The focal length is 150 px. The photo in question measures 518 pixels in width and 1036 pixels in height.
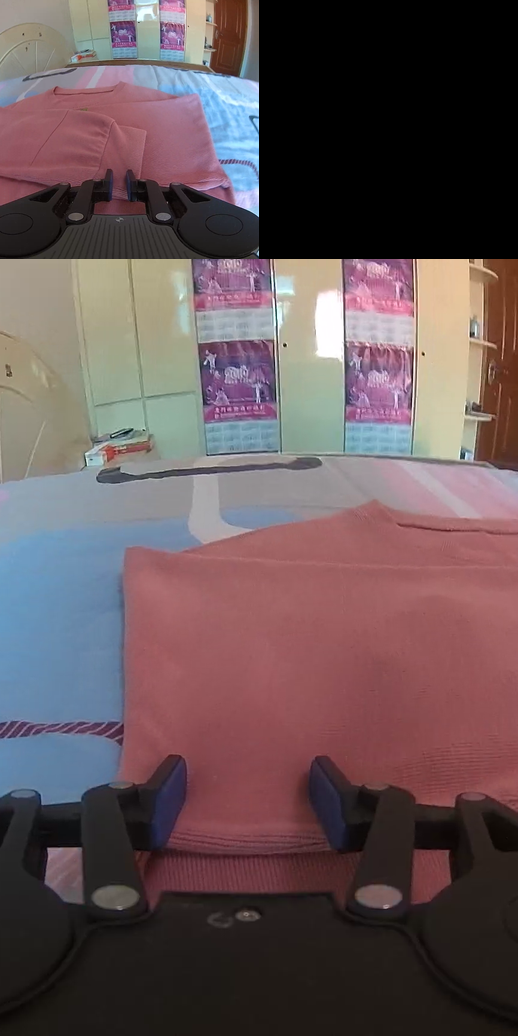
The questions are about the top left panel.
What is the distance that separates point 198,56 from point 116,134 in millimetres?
2676

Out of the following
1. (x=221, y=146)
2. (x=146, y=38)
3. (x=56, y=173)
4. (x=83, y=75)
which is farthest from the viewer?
(x=146, y=38)

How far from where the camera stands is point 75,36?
2083 mm

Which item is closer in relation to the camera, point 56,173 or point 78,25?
point 56,173

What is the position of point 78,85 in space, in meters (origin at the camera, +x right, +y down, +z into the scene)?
(-0.144, -0.130, 0.397)

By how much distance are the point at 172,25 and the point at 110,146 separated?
8.240 ft

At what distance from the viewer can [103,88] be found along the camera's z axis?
36.2 cm

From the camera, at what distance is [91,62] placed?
1.874 metres

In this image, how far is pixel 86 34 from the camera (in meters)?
2.071

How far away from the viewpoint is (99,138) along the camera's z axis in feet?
0.728

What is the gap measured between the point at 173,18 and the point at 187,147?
249.4 cm

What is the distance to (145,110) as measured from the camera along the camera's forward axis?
0.280 meters

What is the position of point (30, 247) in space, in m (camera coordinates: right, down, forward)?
(-0.033, 0.040, 0.030)

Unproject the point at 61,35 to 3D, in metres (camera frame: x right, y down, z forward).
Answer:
(-0.958, -1.397, 1.669)

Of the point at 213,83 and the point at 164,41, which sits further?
the point at 164,41

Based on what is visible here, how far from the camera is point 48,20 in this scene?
1293mm

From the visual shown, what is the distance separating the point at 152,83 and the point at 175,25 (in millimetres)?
2289

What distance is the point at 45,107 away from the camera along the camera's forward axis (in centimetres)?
31.5

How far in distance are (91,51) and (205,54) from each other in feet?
6.912

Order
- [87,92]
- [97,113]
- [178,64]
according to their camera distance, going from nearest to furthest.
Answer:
[97,113]
[87,92]
[178,64]

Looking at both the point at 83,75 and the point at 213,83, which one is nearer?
the point at 213,83

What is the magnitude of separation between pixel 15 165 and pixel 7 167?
0.070 feet

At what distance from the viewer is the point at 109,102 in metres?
0.311
